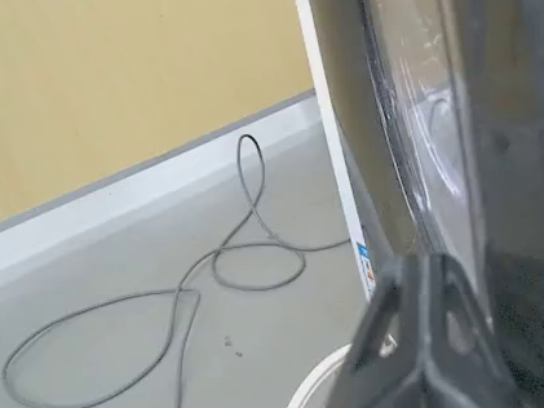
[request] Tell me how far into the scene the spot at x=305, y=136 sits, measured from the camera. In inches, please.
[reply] Estimated at 52in.
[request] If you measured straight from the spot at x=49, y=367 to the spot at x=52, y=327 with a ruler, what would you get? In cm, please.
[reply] Around 9cm, point to point.
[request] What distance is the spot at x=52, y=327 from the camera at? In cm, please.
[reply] About 98cm from the camera.
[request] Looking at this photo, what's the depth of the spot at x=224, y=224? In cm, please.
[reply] 110cm or so.
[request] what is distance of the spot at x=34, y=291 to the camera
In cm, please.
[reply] Maybe 107cm.
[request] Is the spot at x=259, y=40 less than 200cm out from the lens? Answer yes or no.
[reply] yes
